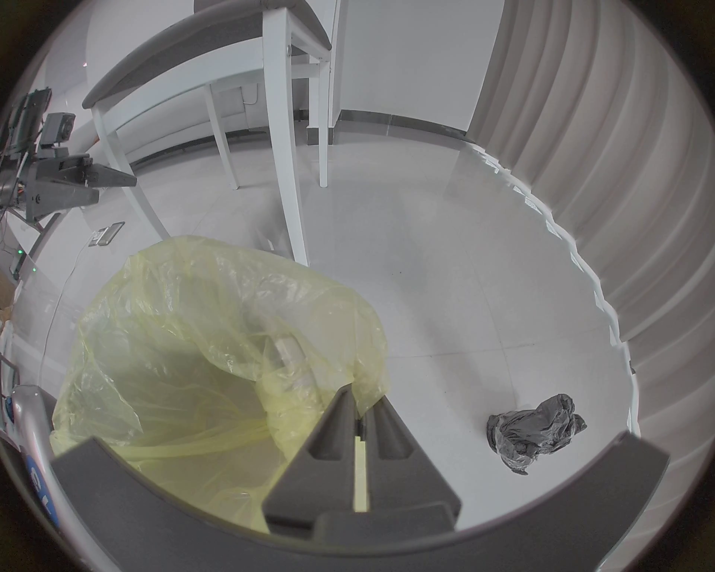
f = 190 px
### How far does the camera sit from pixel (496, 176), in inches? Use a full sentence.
The photo places pixel (496, 176) at a depth of 37.7 in.

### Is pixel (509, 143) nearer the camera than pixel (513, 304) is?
no

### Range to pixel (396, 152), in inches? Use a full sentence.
The z-distance from the camera to pixel (396, 152) is 35.8 in.

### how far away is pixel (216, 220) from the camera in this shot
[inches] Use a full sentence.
Looking through the camera, pixel (216, 220) is about 19.5 in away.

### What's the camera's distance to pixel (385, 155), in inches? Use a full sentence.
The camera is separated from pixel (385, 155) by 33.6 in.

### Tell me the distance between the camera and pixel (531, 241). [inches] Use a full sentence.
Pixel (531, 241) appears at a camera distance of 23.1 in.

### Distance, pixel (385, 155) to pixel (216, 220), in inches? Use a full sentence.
The 3D distance between pixel (385, 155) and pixel (216, 220) comes to 32.1 in.

